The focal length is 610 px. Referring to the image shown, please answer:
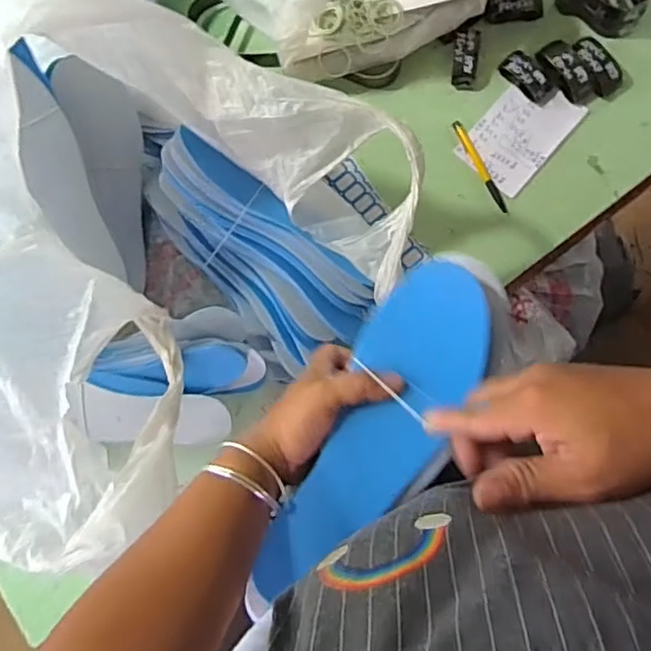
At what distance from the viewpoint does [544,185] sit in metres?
0.747

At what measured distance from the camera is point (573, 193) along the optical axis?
0.740 meters

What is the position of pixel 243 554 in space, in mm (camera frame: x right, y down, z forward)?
(-53, 153, 423)

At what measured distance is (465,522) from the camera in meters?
0.277

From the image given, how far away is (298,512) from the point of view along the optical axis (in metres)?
0.447

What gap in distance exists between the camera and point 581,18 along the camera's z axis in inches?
29.49

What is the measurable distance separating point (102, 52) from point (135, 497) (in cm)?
41.2

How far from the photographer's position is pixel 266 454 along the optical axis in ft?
1.449

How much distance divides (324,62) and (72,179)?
1.125 ft

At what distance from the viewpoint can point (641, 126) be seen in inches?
28.91

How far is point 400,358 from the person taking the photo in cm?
43.7

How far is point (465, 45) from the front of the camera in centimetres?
75.3

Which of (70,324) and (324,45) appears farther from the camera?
(324,45)

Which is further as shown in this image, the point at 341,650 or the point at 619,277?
the point at 619,277

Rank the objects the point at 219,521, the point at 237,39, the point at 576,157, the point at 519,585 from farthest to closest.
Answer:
the point at 237,39 → the point at 576,157 → the point at 219,521 → the point at 519,585

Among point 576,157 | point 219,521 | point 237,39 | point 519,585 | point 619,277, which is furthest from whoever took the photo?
point 619,277

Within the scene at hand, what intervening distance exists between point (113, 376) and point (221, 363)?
0.371 feet

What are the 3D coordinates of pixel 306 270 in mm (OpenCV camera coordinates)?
(-19, -63, 677)

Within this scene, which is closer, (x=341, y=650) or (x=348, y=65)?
(x=341, y=650)

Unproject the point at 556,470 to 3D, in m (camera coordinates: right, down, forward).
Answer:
(0.114, 0.071, 0.293)

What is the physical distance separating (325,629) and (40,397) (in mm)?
383

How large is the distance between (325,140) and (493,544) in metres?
0.444

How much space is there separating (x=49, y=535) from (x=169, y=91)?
1.398ft
